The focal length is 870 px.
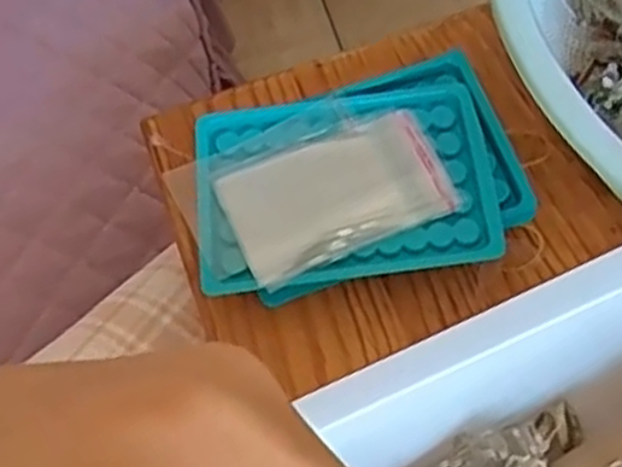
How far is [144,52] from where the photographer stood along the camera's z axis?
1.983 ft

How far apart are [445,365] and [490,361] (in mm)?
15

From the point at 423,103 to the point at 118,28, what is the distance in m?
0.274

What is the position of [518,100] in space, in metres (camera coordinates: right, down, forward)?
(0.106, -0.067, 0.437)

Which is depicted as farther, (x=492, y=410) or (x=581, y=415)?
(x=581, y=415)

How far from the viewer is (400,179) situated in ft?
1.301

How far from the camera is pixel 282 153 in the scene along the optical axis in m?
0.412

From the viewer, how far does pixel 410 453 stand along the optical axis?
12.26 inches

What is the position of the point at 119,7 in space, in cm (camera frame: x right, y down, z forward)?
(-13.5, -15.9, 61.3)

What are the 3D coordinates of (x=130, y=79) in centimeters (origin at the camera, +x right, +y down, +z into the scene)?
(-12.2, -10.5, 59.0)

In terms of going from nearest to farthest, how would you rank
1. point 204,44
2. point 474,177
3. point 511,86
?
point 474,177 < point 511,86 < point 204,44

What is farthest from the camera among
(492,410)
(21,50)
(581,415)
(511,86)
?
(21,50)

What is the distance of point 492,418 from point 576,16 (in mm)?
228

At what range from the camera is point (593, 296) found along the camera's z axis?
0.276 metres

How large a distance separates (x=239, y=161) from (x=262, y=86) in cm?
6.5

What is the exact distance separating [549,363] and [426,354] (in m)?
0.048

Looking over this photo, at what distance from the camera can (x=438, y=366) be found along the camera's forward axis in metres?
0.276

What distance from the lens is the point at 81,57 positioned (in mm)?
585

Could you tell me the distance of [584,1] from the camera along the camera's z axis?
0.432 metres

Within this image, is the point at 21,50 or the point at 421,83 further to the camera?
the point at 21,50

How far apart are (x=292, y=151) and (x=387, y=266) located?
0.247 ft

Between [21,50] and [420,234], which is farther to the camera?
[21,50]

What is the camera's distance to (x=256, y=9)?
3.773 feet
